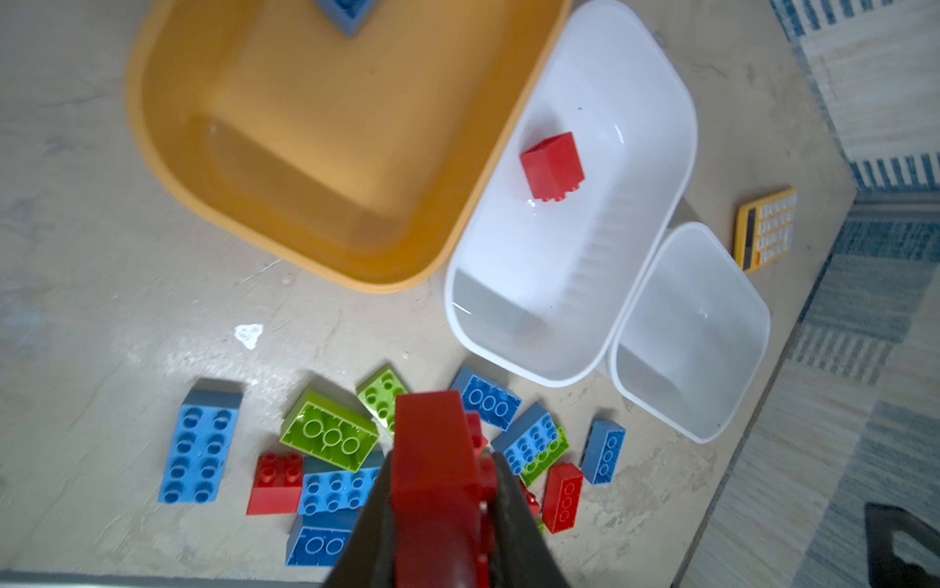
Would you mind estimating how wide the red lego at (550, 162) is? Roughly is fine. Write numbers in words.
Forty-three millimetres.

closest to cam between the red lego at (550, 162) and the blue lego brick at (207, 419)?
The blue lego brick.

